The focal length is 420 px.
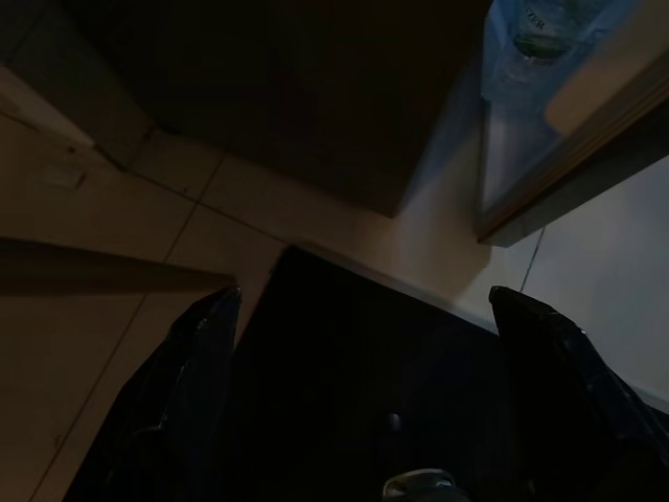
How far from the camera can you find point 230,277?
70.9 centimetres

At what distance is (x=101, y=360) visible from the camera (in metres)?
0.68

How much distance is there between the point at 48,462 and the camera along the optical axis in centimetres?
64.7

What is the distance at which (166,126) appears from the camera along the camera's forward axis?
2.543 feet

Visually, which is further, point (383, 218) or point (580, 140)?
point (383, 218)

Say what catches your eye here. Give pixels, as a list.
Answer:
- dark mat (355,377)

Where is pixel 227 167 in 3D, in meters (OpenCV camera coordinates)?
(-0.198, -0.155, 0.768)

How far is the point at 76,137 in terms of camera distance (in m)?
0.70

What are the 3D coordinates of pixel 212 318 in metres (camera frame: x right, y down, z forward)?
(-0.027, 0.015, 0.092)

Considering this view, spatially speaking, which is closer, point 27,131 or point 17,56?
point 17,56

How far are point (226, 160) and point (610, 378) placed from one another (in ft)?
2.52

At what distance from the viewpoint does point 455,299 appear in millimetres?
687

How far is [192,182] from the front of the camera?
763 millimetres

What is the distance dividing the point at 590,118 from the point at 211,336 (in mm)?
375

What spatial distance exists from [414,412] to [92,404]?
0.51 metres

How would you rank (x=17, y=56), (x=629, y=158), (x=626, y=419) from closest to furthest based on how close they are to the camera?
(x=626, y=419) → (x=629, y=158) → (x=17, y=56)

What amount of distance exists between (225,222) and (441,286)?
388 millimetres

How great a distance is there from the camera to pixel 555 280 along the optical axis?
2.272ft
